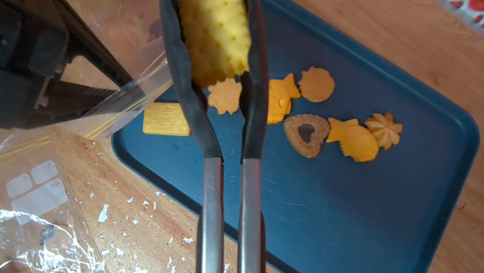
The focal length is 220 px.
Input: Is the flower too wide for a 0.61 inches grip?
Output: Yes.
Input: Which direction, right or left, gets the square over to the flower?
Output: Right.
Input: In terms of the image's left and right, which way does the fish go to reach the square?
Output: Left.
Input: Say whether the blue tray at pixel (x=346, y=224) appears up or down from the brown heart in the image.
Output: Down.
Input: To get to the brown heart, must the flower move right or left in the picture?
Output: Left.
Input: Taking the square as the fixed target, in which direction, right or left, must the blue tray at pixel (x=346, y=224) travel within the frame?
Output: Left.
Input: To get the blue tray at pixel (x=346, y=224) to the square, which way does it have to go in the frame: down or up?
Output: Up.
